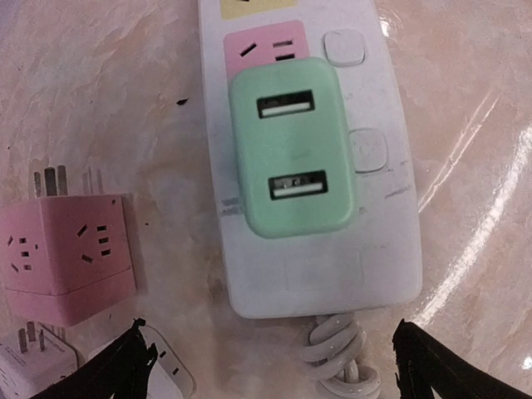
Prompt: If the green USB adapter @ 296,169 were picked up and set down right beside the pink adapter @ 67,269, would it have moved mostly away from the camera or toward the camera?
Response: away from the camera

Prompt: If the robot grabbed the green USB adapter @ 296,169 when it meant to grab the pink adapter @ 67,269, did it err to the right or left?
Response: right

Prompt: A box must be placed so both the pink adapter @ 67,269 and the green USB adapter @ 296,169 are to its left in the image. Which one should it sit just beside, the green USB adapter @ 296,169 or the pink adapter @ 67,269?
Response: the green USB adapter

